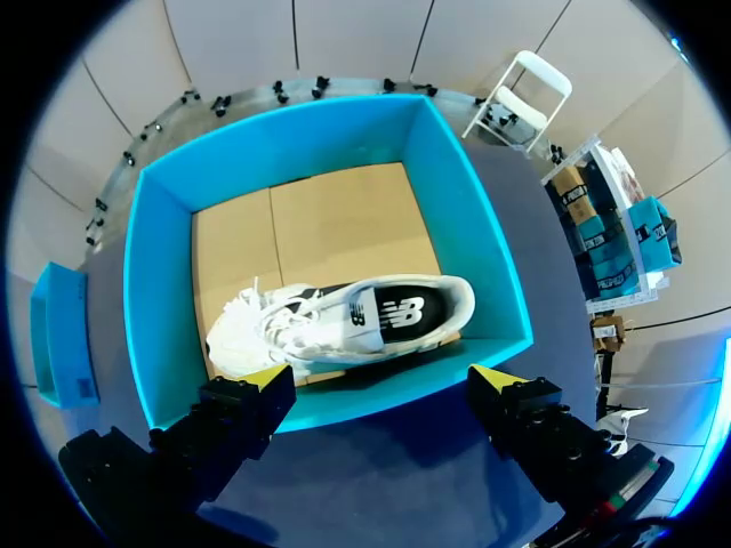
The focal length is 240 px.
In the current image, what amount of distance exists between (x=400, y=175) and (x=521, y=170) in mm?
281

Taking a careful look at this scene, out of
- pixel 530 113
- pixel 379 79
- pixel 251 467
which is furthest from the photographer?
pixel 379 79

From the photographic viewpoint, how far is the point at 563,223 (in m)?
1.003

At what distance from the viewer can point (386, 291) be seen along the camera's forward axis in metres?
0.255

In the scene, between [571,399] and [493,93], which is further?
[493,93]

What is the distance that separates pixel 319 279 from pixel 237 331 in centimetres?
12.9

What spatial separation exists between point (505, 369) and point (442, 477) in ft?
0.642

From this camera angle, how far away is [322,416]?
0.476 feet

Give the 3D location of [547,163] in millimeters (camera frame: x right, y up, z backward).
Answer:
(1475, 1041, -1576)

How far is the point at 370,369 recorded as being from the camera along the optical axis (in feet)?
0.914

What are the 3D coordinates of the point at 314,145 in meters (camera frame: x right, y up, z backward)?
(-0.086, 0.175, -0.268)

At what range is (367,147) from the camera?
0.303 m

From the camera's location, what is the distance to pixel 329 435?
263mm

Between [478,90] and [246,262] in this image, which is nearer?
[246,262]

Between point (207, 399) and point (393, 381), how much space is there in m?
0.162

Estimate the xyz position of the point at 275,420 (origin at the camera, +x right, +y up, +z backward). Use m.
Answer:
(-0.045, -0.059, -0.082)

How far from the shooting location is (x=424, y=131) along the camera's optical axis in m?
0.257

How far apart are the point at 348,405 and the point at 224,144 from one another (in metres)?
0.299

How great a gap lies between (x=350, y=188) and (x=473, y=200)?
188 millimetres

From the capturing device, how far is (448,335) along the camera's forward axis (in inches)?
8.15

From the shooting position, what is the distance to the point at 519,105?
3.530 feet

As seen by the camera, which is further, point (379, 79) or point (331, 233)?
point (379, 79)

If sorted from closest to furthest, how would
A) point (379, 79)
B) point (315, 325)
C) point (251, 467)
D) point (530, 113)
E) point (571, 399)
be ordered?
point (315, 325) → point (251, 467) → point (571, 399) → point (530, 113) → point (379, 79)
